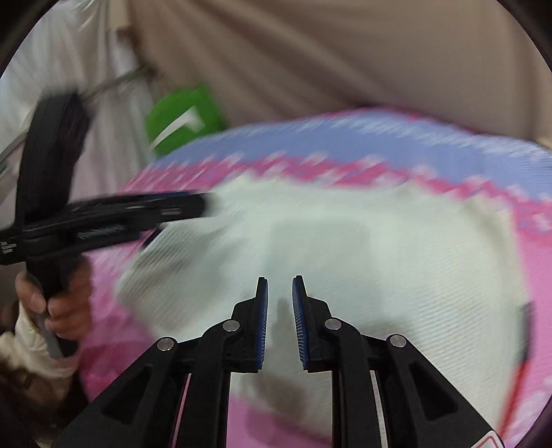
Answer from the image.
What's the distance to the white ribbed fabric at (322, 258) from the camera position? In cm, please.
I'd say 17.4cm.
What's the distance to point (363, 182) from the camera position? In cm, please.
I'd say 28.6cm.
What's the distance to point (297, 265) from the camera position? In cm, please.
I'd say 17.7cm.
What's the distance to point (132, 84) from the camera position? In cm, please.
I'd say 56.8cm.
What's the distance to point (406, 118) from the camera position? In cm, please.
I'd say 37.9cm.
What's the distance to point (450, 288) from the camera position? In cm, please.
I'd say 11.6cm.
